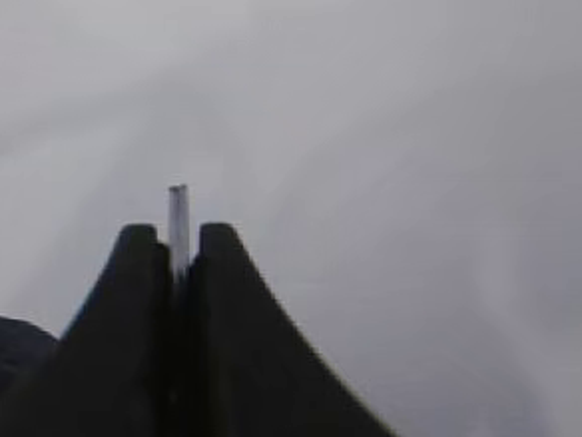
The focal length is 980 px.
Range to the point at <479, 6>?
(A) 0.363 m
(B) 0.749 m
A
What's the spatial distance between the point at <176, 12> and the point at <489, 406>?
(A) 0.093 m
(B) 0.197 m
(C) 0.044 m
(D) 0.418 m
B
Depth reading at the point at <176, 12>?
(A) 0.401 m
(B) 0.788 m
A
